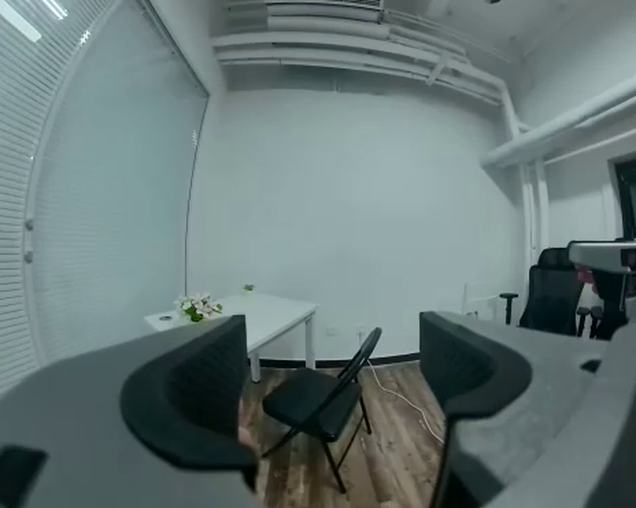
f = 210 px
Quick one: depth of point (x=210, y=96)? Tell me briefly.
Looks like 1.36 meters.
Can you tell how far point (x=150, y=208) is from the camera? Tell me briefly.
About 1.04 meters from the camera.
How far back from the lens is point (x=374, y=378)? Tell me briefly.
Depth: 1.63 meters.
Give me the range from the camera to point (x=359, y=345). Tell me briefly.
Roughly 1.81 meters.
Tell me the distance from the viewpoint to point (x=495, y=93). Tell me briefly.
It's roughly 1.32 meters from the lens.
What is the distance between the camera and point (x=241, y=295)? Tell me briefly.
It's 1.53 meters away.
